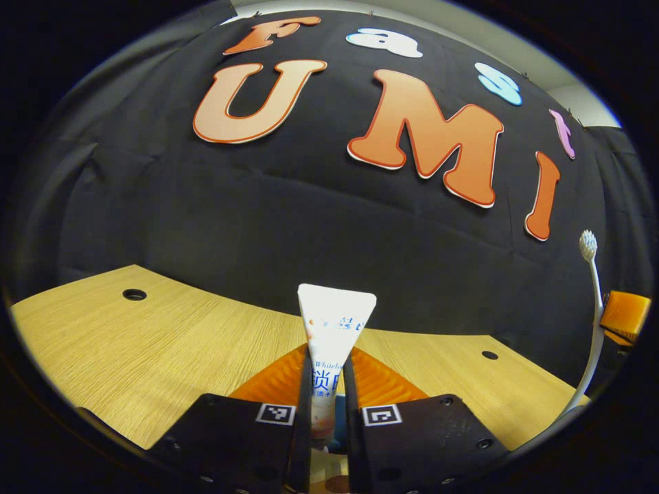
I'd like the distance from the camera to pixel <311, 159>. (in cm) About 40.0 cm
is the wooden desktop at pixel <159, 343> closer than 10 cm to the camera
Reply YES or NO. NO
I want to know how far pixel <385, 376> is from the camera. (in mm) About 95 mm
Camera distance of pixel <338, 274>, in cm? About 46.9 cm
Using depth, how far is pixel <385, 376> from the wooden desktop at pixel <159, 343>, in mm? About 331 mm
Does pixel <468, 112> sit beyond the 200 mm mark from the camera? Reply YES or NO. YES
